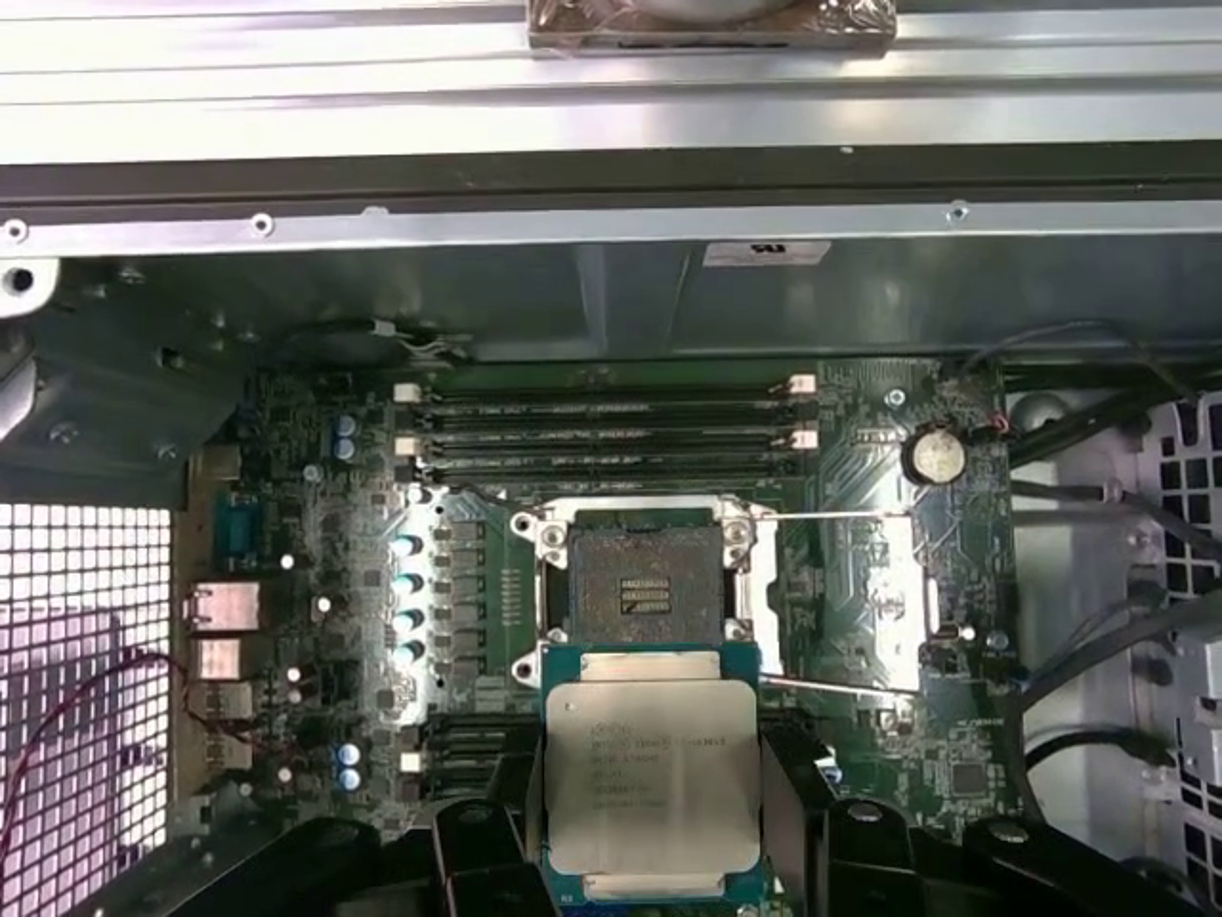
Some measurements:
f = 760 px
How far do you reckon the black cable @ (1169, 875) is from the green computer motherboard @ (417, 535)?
approximately 13 in
